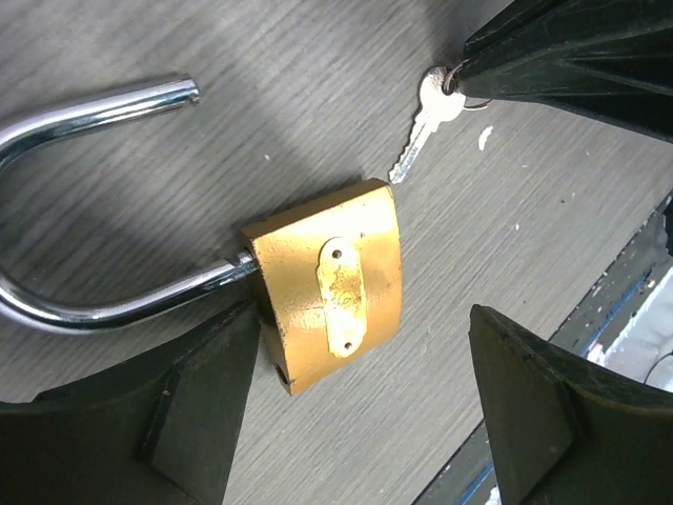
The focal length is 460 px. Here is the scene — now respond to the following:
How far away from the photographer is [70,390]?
0.258ft

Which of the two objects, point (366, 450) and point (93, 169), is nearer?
point (93, 169)

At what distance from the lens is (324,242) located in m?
0.139

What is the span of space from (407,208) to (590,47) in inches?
3.23

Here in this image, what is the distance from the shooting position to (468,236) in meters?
0.207

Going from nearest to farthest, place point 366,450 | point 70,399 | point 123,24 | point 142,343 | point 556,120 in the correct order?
point 70,399 < point 123,24 < point 142,343 < point 556,120 < point 366,450

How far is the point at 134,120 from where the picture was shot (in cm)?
11.1

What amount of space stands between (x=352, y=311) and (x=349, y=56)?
0.266ft

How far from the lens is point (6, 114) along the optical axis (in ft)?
0.323

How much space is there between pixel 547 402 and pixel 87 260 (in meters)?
0.112

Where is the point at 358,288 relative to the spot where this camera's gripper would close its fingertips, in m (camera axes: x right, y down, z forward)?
(-0.001, -0.007, 0.003)

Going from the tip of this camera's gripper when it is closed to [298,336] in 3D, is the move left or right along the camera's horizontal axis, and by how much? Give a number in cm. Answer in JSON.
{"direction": "left", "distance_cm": 2.0}

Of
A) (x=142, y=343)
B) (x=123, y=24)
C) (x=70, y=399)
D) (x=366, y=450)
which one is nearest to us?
(x=70, y=399)

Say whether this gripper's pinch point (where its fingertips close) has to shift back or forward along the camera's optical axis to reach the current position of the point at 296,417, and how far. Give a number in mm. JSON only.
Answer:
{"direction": "forward", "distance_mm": 42}

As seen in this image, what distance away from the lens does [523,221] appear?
229mm

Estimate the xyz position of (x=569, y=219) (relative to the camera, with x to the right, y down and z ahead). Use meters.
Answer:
(0.137, -0.019, 0.256)

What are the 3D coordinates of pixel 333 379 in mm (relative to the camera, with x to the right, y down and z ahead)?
(-1, 54, 195)

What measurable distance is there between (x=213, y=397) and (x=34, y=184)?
0.063 metres

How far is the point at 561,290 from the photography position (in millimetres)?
292

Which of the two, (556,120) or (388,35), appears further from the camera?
(556,120)

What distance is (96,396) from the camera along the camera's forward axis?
0.074 metres

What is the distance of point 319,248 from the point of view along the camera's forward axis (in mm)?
139

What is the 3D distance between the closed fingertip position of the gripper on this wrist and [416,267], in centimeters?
5.5

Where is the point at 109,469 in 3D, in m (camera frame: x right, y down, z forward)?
(-0.033, 0.031, 0.068)

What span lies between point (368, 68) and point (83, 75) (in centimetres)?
7.8

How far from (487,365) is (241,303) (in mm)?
74
